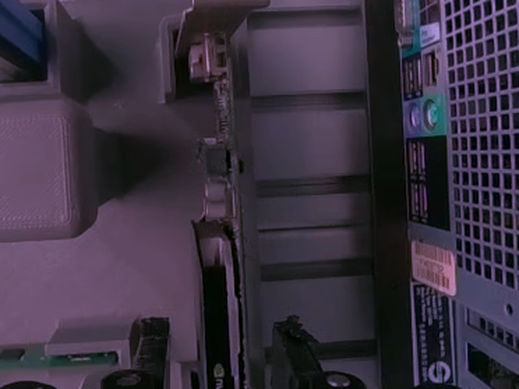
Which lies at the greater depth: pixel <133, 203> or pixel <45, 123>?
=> pixel <133, 203>
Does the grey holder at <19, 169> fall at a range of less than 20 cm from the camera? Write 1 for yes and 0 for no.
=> 1
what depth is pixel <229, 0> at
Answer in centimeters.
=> 13.0
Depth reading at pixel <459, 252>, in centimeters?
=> 21.2
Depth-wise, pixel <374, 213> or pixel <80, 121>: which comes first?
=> pixel <80, 121>
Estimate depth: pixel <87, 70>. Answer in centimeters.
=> 24.1
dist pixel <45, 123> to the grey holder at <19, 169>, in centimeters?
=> 1.1
